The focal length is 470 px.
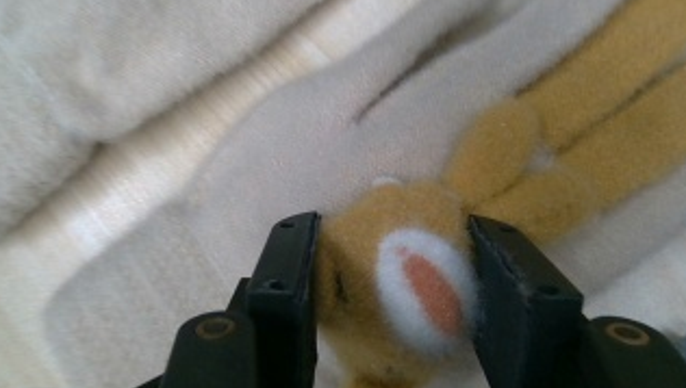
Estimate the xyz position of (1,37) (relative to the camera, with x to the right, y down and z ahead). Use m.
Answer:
(-0.094, -0.043, 0.132)

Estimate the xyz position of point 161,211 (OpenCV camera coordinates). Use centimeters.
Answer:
(-5.3, 0.5, 13.7)

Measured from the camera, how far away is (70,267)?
140mm

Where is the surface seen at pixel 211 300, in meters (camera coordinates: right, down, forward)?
(-0.031, 0.025, 0.111)

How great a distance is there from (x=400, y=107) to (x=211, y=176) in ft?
0.156

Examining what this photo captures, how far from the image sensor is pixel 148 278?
5.22 inches

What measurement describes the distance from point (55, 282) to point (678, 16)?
0.572ft

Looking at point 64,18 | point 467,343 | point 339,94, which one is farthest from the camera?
point 64,18

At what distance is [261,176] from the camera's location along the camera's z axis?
4.12 inches

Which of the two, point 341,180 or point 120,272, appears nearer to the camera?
point 341,180

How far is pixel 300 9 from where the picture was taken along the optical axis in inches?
5.57

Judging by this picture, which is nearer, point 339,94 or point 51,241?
point 339,94

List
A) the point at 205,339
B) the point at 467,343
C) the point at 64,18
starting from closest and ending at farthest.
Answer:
the point at 205,339 < the point at 467,343 < the point at 64,18

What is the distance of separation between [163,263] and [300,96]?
6.1 centimetres

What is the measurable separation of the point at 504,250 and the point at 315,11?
9.9 cm

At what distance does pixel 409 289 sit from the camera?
8.1 cm

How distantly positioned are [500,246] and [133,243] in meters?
0.104

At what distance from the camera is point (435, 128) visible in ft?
0.321

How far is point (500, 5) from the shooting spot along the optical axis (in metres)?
0.126

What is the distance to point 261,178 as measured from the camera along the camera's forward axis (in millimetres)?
104

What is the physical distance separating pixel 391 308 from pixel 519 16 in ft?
0.232

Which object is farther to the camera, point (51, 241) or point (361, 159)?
point (51, 241)

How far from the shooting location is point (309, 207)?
100 mm
